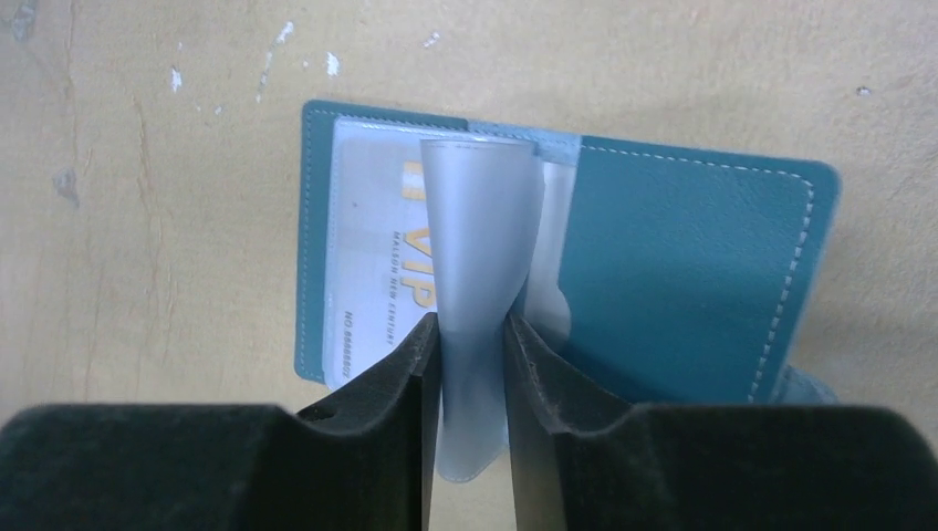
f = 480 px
Looking at the image, is the card holder at (685, 276) situated on the gripper's left or right? Answer: Right
